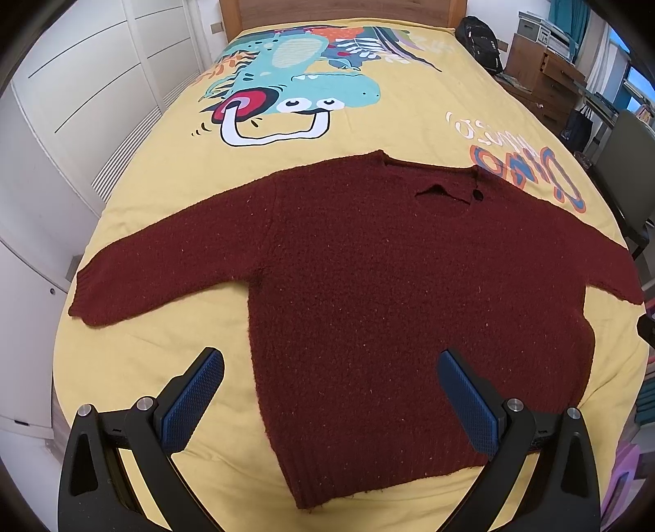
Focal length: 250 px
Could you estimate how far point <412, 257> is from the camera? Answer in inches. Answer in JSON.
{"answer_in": 11.9}
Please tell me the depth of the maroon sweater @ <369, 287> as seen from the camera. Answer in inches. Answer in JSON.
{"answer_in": 11.4}
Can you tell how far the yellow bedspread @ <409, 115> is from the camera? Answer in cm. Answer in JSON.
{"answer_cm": 47.0}
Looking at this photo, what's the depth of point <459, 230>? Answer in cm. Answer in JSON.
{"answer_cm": 31.7}
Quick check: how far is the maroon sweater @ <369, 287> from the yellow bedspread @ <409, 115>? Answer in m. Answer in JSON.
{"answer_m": 0.442}
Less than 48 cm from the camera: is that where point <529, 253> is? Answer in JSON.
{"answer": true}
